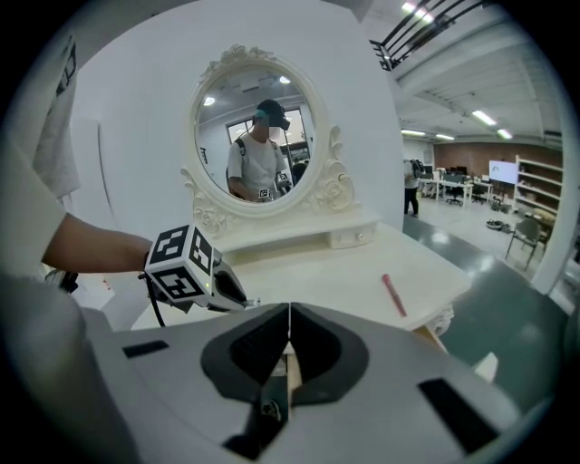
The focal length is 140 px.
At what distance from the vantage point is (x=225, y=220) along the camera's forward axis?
518 millimetres

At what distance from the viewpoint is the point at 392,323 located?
0.602 feet

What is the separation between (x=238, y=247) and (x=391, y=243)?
20.70 inches

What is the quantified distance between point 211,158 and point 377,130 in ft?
2.27

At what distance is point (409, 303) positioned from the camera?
20.6 cm

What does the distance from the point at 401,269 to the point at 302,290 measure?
0.871 ft

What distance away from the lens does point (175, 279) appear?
0.12 m

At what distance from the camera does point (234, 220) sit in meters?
0.52

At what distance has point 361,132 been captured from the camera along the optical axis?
1.433 ft

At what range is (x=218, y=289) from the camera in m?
0.21

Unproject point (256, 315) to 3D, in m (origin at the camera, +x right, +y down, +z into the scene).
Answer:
(-0.025, 0.056, 0.084)

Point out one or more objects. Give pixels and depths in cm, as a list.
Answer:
- pink pencil (393, 294): 23.6 cm

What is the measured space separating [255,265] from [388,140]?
76.7 cm

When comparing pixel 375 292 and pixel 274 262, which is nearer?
pixel 375 292

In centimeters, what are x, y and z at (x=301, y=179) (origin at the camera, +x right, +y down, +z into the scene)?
(3.1, -19.7, 47.8)

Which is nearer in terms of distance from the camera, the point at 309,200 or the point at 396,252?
the point at 396,252

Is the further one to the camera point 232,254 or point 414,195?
point 414,195

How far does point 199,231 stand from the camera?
160 millimetres
